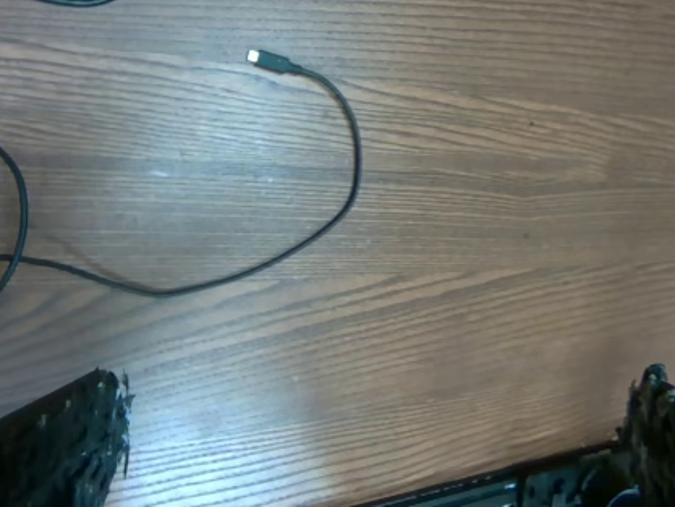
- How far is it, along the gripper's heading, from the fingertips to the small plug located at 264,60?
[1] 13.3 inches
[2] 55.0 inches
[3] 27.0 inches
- 1
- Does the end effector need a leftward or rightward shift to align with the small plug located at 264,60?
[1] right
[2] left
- 2
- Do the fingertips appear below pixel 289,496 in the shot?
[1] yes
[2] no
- 2
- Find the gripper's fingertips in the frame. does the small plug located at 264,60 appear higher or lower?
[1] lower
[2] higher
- 2
